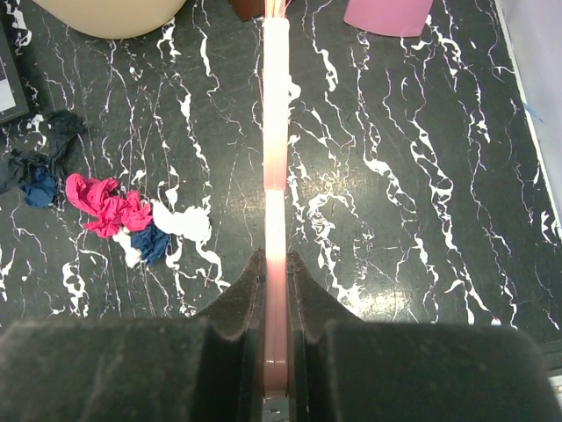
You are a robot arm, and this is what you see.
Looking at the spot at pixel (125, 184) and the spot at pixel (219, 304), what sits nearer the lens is the spot at pixel (219, 304).
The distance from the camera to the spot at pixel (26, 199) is 41 cm.
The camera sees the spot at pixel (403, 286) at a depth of 39 cm.
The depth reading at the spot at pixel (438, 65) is 40 cm.
